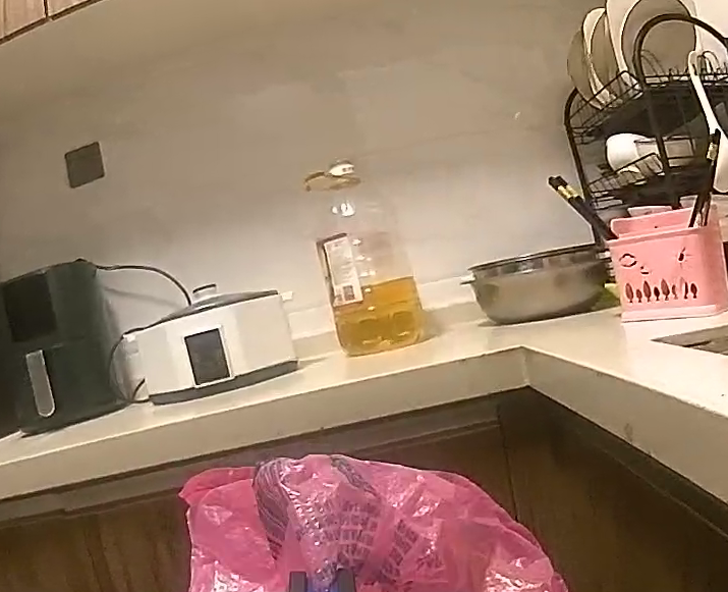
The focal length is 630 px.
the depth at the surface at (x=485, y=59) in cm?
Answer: 131.4
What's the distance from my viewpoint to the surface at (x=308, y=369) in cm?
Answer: 101.0
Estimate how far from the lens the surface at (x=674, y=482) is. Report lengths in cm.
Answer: 39.9
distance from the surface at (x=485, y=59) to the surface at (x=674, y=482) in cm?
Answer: 112.5
